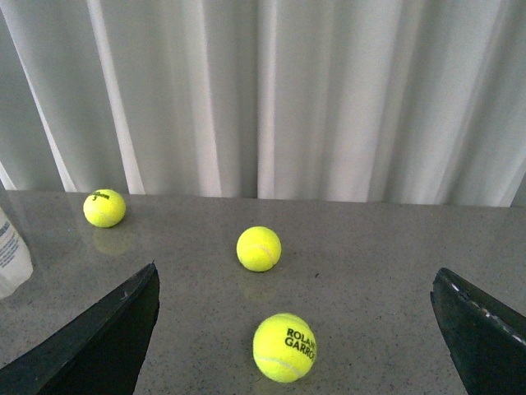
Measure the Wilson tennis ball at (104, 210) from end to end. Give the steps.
True span ≈ 6.9 cm
Edge pixels: (104, 189), (104, 227)
Apparent span = 227 - 189 = 38 px
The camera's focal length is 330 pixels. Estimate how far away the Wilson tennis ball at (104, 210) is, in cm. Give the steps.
Distance from the camera = focal length × true span / apparent span = 330 × 6.9 / 38 = 59.9 cm
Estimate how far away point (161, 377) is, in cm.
35.9
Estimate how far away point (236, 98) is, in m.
0.62
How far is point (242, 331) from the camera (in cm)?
41.3
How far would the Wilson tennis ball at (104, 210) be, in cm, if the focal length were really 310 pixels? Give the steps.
Distance from the camera = focal length × true span / apparent span = 310 × 6.9 / 38 = 56.3 cm
